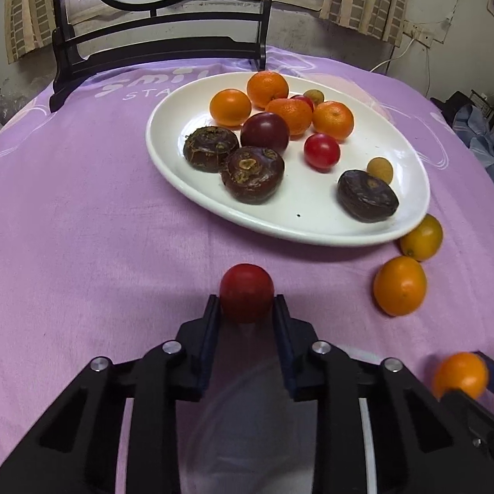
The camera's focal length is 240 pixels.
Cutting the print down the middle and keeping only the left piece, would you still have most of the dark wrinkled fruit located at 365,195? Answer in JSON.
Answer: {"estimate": "no"}
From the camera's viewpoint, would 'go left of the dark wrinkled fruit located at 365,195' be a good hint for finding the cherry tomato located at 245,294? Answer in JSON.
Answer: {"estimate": "yes"}
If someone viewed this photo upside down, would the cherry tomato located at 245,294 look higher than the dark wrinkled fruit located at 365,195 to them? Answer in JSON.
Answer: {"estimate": "yes"}
